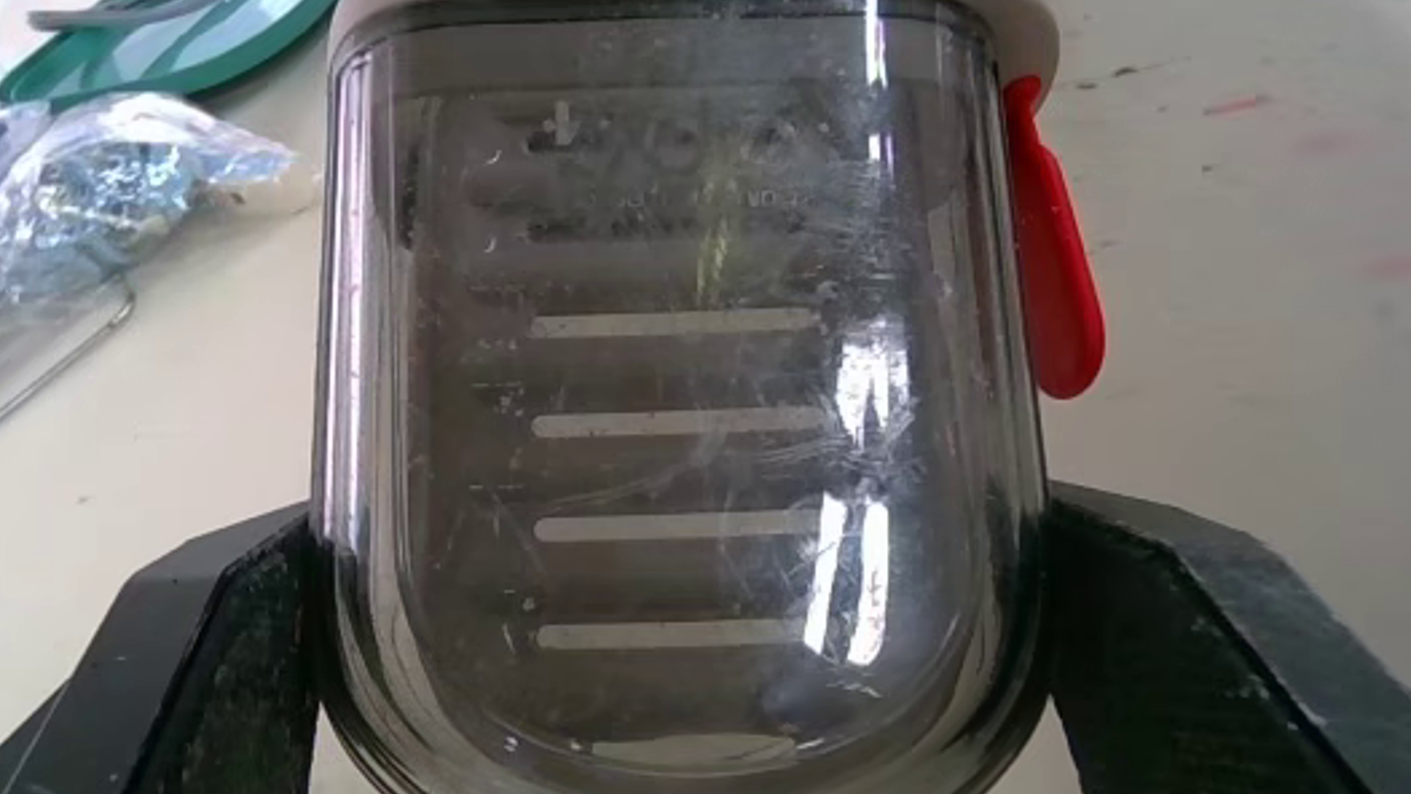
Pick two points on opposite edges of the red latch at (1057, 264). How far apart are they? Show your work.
Actual span ≈ 3.1 cm
Edge pixels: (1034, 80), (1074, 399)
Span in the image = √((1074 - 1034)² + (399 - 80)²) = 321 px
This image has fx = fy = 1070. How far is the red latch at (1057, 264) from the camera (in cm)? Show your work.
Depth = focal length · actual span / span in the image = 1070 · 3.1 / 321 = 10.3 cm
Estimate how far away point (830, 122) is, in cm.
9.2
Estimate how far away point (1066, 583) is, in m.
0.09
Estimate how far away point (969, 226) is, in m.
0.09
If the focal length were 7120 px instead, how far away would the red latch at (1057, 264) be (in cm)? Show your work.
Depth = focal length · actual span / span in the image = 7120 · 3.1 / 321 = 68.8 cm
